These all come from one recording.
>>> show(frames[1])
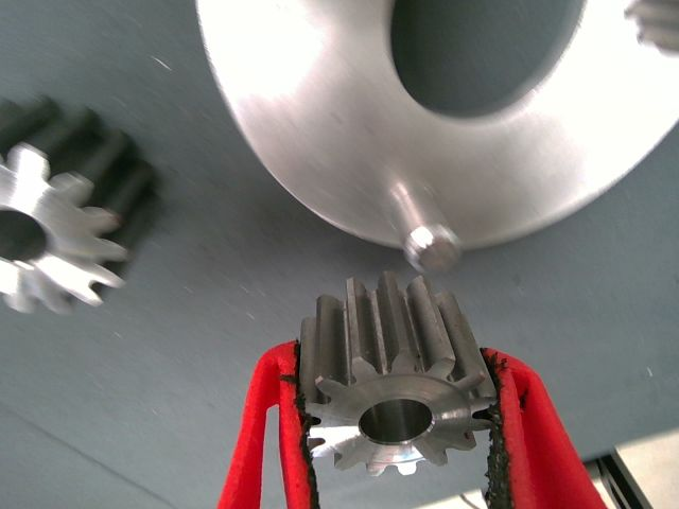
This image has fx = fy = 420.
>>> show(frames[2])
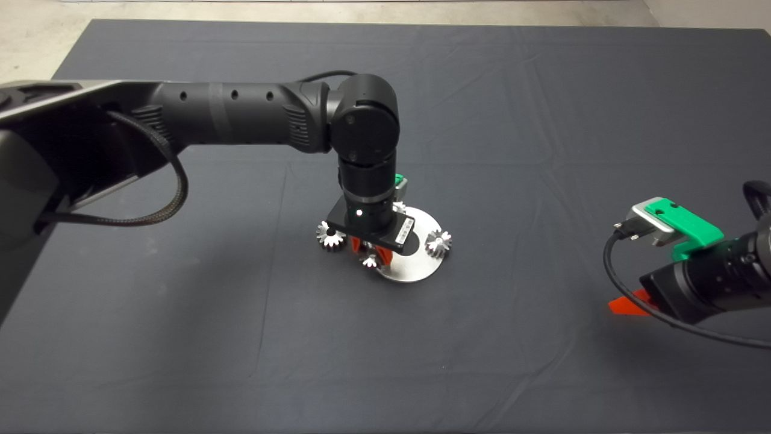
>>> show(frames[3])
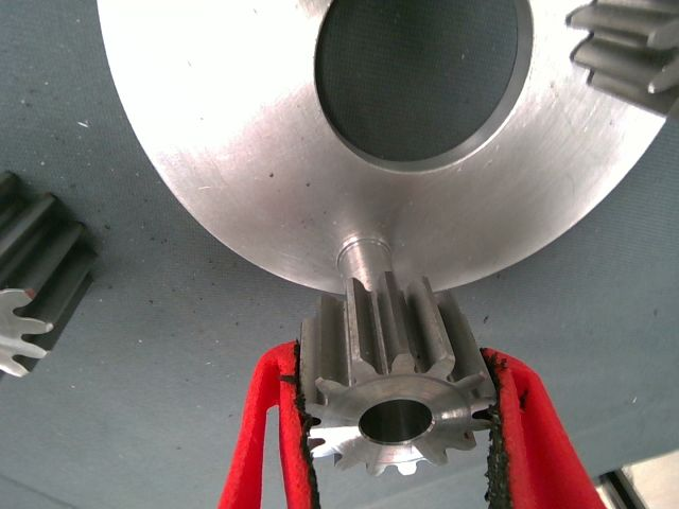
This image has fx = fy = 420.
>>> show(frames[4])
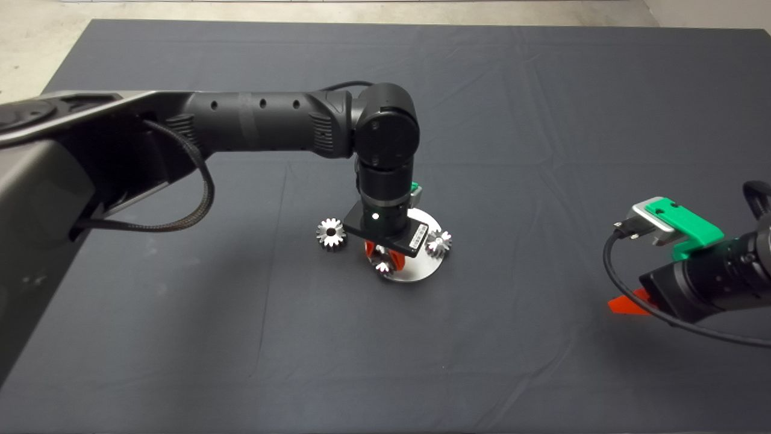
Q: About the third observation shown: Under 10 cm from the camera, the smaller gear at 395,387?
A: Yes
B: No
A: A
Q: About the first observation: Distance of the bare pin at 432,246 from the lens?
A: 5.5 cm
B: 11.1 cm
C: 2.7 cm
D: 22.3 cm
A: B
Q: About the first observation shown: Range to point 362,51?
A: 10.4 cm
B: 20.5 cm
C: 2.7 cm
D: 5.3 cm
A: A
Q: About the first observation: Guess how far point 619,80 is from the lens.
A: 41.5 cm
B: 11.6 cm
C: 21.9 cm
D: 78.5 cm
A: B
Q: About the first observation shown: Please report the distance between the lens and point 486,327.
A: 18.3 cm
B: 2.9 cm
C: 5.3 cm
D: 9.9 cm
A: A
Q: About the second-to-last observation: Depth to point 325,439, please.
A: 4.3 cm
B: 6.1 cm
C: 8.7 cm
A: C
